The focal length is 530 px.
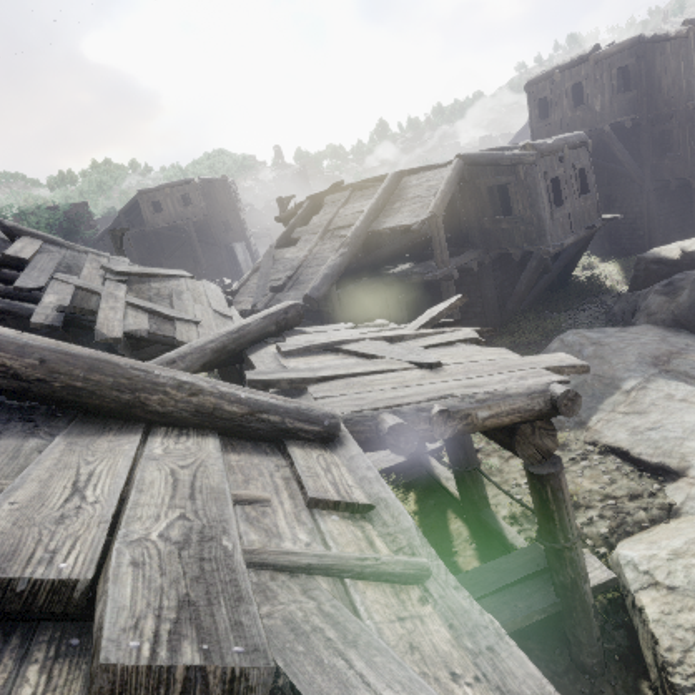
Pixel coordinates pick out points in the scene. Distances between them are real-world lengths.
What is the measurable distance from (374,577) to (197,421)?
1.92 m

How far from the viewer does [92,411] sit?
12.2 ft

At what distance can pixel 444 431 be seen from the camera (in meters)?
4.96

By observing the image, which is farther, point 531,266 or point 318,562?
point 531,266

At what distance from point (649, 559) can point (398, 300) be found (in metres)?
12.6

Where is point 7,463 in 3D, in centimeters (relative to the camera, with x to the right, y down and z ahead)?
(-170, 59, 280)

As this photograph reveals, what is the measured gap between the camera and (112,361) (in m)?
3.74

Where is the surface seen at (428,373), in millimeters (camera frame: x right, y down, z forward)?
(910, 295, 5841)

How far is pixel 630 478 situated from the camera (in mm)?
8318

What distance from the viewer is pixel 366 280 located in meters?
17.1

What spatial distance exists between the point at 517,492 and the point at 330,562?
714 centimetres

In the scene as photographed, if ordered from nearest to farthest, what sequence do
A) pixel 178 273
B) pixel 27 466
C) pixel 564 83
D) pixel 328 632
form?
pixel 328 632 → pixel 27 466 → pixel 178 273 → pixel 564 83

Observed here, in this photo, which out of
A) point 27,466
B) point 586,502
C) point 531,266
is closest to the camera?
point 27,466

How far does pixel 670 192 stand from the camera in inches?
898

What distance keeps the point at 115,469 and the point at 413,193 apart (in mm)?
15528

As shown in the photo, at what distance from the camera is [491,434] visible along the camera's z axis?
5.91m

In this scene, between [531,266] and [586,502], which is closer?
[586,502]

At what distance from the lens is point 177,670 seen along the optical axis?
4.43 ft

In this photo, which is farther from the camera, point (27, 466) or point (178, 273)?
point (178, 273)

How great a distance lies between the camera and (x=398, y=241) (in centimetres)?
1638

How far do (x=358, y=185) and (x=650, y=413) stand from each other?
43.7 ft

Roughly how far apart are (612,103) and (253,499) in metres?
24.2

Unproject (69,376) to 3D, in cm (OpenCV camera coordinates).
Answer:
(-178, 20, 357)
